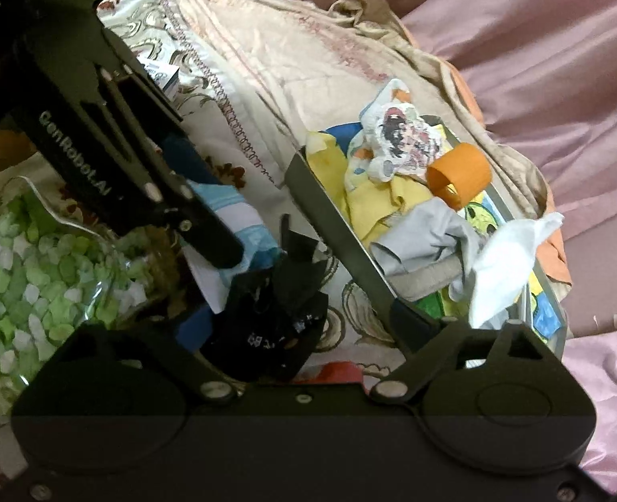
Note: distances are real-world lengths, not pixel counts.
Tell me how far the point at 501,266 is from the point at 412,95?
31.3 cm

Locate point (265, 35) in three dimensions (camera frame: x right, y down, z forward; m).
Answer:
(-0.054, -0.260, 0.299)

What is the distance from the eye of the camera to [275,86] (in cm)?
25.9

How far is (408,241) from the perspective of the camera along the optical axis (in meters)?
0.225

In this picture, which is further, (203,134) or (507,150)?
(507,150)

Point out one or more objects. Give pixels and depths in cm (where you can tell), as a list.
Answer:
- grey garment [424, 238]: 22.7 cm
- white tissue [504, 266]: 22.9 cm
- black crumpled bag [276, 306]
- blue-and-white packet [244, 218]
- grey tray [332, 218]
- orange cup [460, 174]

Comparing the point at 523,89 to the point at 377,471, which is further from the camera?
the point at 523,89

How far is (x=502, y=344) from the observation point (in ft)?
0.231

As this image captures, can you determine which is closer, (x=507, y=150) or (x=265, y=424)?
(x=265, y=424)

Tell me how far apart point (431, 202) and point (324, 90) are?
0.171 m

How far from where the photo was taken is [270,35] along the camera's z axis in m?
0.307

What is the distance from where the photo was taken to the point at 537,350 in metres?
0.066

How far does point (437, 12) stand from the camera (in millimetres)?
398

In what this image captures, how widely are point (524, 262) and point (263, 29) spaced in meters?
0.396

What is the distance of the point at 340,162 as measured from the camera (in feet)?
0.821

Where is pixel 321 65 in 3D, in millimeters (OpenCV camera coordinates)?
(15, -230, 327)

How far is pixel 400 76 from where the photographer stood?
0.431m
